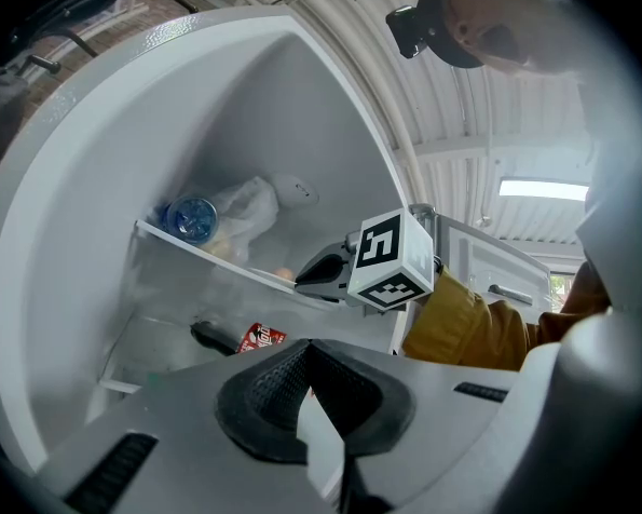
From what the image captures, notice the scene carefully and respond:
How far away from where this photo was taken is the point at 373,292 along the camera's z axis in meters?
0.154

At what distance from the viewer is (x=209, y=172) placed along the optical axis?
0.320 m

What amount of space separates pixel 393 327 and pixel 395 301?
18.0cm

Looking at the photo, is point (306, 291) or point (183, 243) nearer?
point (183, 243)

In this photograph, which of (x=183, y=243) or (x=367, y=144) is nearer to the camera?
(x=183, y=243)

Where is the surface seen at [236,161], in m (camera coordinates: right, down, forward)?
(-0.170, -0.199, 0.283)

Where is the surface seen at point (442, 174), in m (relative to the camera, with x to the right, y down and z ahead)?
(1.131, -0.762, 1.232)

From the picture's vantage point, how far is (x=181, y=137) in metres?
0.110

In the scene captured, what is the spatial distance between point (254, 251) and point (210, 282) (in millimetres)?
166

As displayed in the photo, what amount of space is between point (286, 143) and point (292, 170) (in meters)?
0.059

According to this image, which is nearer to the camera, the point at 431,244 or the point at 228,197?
the point at 431,244

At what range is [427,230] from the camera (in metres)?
0.333

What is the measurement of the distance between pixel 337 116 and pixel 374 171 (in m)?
0.105

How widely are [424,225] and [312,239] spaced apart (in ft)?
1.116

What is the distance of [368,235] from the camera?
175 mm

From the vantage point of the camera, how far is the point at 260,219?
319 millimetres

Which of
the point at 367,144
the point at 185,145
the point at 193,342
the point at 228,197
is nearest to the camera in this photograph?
the point at 185,145

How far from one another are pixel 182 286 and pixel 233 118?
1.330 feet

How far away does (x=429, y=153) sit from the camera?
113.2cm

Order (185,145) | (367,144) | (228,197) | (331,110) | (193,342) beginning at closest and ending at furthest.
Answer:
(185,145), (331,110), (367,144), (228,197), (193,342)

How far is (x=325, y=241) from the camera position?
0.512m

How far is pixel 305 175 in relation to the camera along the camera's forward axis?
291 millimetres

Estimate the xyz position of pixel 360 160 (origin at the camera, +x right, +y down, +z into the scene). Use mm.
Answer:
(63, -151, 231)
